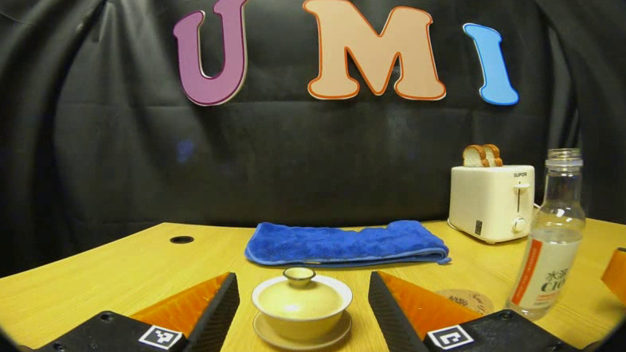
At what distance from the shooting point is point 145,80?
53.4cm

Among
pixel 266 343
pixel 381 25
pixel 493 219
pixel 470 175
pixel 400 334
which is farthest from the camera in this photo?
pixel 381 25

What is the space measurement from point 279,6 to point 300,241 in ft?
1.992

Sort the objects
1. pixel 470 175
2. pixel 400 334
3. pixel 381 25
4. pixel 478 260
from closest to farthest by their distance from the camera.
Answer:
pixel 400 334 < pixel 478 260 < pixel 470 175 < pixel 381 25

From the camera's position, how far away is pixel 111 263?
0.994 feet

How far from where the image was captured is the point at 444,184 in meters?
0.568

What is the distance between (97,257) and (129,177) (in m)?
0.316

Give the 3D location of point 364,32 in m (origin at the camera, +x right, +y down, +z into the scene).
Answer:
(0.124, -0.378, 0.498)

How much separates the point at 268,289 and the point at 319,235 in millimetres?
237

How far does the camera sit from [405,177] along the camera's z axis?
1.864ft

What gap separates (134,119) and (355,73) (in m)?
0.580

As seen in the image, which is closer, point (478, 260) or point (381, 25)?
point (478, 260)

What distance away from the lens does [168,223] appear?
606mm

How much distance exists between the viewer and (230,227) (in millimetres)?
606

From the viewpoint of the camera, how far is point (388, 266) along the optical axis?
35.6 cm

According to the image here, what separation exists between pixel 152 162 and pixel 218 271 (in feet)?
1.339

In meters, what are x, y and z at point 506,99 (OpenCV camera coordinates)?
(0.533, -0.230, 0.517)

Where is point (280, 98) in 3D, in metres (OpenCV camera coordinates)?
(-0.071, -0.196, 0.540)

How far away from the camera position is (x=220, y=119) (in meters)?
0.556

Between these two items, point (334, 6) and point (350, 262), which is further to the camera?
point (334, 6)

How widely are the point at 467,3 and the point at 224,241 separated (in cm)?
101.6

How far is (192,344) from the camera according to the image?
0.220ft

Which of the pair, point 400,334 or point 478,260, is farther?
point 478,260
